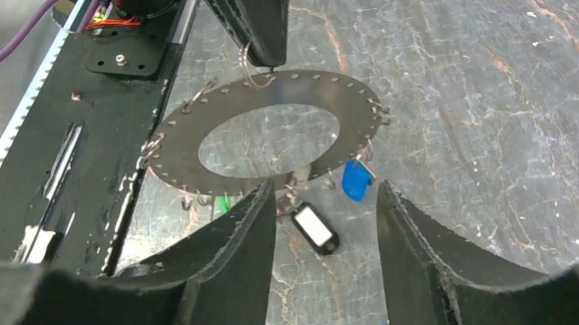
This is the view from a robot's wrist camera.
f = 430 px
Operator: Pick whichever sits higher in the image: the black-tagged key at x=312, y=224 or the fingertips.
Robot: the fingertips
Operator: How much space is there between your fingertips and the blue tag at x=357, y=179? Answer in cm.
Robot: 19.4
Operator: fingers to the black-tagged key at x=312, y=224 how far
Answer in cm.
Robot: 20.9
